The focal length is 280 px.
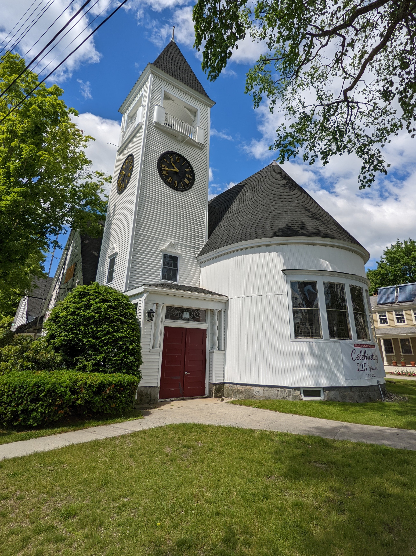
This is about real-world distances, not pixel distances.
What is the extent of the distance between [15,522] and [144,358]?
728 centimetres

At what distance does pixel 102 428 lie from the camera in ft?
23.0

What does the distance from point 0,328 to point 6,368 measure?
25.7 feet

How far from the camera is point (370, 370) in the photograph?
37.9ft

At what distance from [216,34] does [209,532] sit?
456 inches

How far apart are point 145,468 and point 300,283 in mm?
9112

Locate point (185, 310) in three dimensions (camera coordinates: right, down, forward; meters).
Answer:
(-0.97, 1.44, 12.49)

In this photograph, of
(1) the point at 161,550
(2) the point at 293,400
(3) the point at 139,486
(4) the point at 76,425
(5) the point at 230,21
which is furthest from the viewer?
(2) the point at 293,400

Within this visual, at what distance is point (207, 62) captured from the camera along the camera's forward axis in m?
9.12

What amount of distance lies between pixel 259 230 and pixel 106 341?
8.05m

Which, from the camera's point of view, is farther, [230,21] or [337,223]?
[337,223]

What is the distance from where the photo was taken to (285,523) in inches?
129

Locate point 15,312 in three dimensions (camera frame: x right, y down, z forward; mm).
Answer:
(-27264, 4898, 40219)

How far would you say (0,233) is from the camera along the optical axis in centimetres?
1306

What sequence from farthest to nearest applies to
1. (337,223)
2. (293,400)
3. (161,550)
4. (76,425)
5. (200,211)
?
(200,211) → (337,223) → (293,400) → (76,425) → (161,550)

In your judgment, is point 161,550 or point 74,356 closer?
point 161,550

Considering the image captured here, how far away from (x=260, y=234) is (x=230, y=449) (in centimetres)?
921

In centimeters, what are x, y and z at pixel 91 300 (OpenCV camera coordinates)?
(-399, 77, 970)

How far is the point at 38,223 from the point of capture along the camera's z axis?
52.7 feet

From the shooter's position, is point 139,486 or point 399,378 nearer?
point 139,486

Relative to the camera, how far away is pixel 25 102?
15.7m

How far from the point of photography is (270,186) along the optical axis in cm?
1565

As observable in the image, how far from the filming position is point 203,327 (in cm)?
1283
